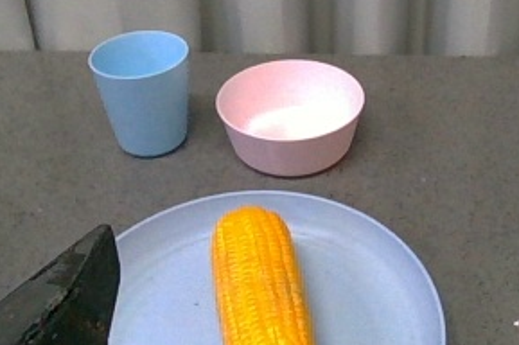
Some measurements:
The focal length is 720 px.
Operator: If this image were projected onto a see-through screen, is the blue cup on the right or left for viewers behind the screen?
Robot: right
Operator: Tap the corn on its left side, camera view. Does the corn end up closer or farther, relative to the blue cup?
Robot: farther
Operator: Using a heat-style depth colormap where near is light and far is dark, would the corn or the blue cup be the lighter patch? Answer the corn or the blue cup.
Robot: the corn
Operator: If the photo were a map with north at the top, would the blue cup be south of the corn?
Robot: no
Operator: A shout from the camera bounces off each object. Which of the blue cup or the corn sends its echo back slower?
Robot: the blue cup
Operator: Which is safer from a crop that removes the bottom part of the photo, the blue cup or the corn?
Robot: the blue cup
